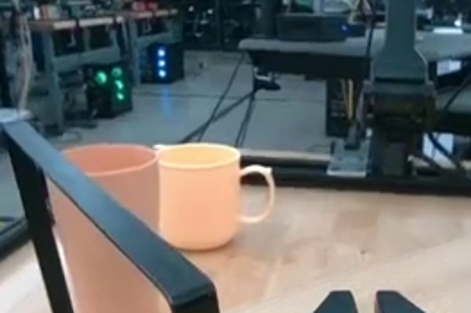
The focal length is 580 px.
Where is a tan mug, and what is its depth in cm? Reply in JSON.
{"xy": [203, 172], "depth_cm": 53.5}
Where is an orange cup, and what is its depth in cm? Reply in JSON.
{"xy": [115, 294], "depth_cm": 41.1}
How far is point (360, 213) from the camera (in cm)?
68.5
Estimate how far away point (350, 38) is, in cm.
119.3
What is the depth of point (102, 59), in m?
4.425
